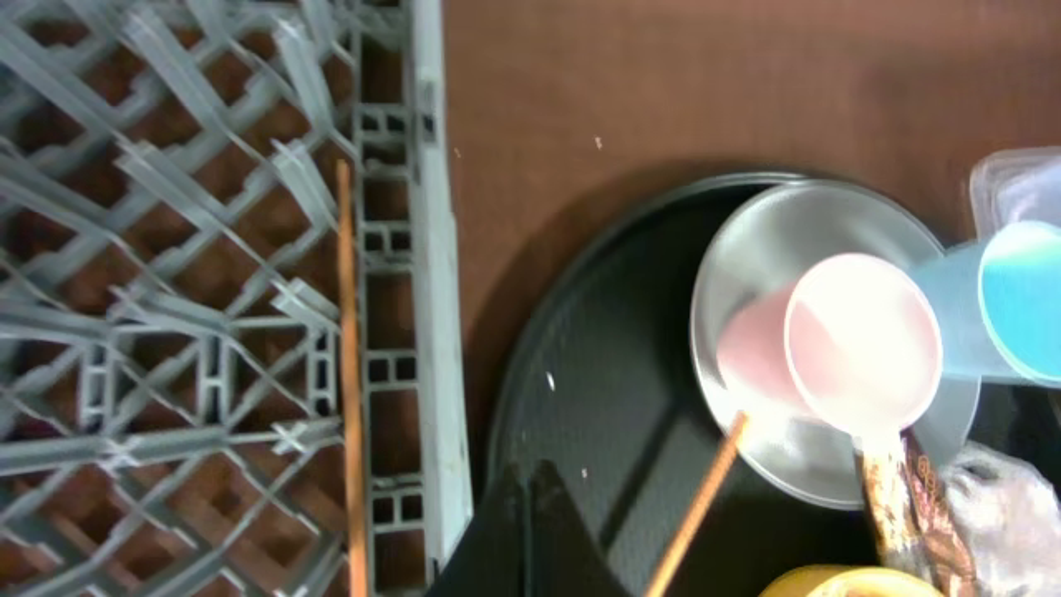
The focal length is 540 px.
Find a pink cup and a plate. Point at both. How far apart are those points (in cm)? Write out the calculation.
Pink cup: pixel (831, 347), depth ≈ 25.2 cm
Plate: pixel (813, 221), depth ≈ 33.5 cm
Offset across the image ≈ 7.9 cm
Depth offset = 33.5 - 25.2 = 8.3 cm
Distance = √(offset across the image² + depth offset²) = √(7.9² + 8.3²) = 11.5 cm
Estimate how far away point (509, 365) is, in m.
0.276
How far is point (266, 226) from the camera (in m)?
0.287
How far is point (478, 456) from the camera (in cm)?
27.3
